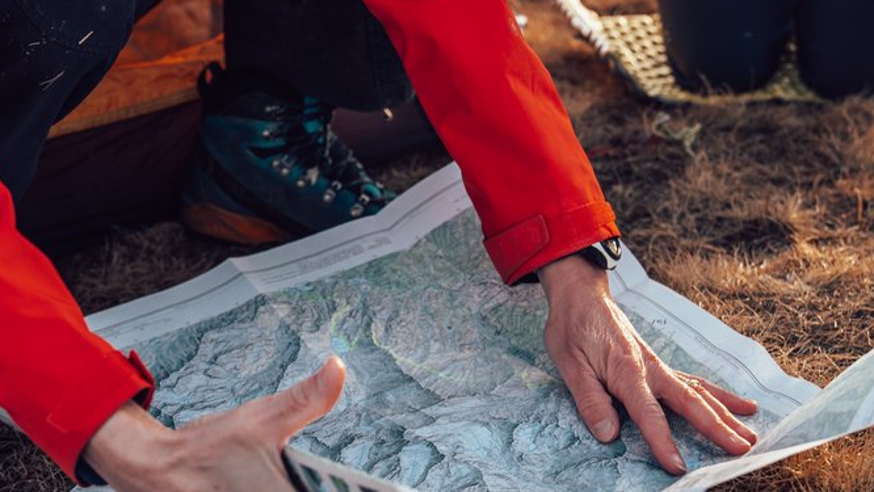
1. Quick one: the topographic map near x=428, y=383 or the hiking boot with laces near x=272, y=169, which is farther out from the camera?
The hiking boot with laces.
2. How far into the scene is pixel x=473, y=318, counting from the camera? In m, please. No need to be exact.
1.3 metres.
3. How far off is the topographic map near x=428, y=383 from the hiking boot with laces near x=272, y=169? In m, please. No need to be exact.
0.3 metres.
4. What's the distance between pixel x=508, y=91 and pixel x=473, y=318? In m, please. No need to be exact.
0.2 metres.
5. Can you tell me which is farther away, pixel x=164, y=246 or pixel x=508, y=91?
Pixel x=164, y=246.
